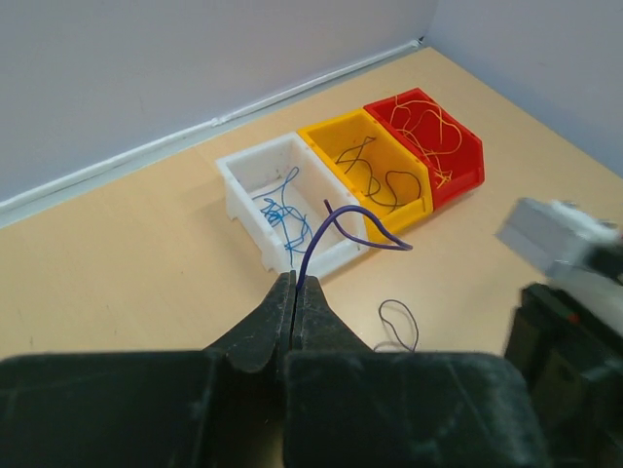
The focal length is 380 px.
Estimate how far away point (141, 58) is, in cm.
46.8
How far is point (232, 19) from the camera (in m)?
0.513
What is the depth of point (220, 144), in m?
0.586
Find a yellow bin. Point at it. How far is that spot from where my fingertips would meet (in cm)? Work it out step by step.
Where the fingertips would meet: at (299, 281), depth ≈ 14.9 cm
Yellow bin: at (380, 171), depth ≈ 57.2 cm
Ahead = object depth - fingertip depth = 57.2 - 14.9 = 42.3 cm
Right of the fingertips ≈ 10.5 cm
Down from the fingertips ≈ -11.9 cm
Distance = √(ahead² + right² + down²) = √(42.3² + 10.5² + (-11.9)²) = 45.2 cm
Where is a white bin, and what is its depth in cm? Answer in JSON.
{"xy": [254, 171], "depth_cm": 50.6}
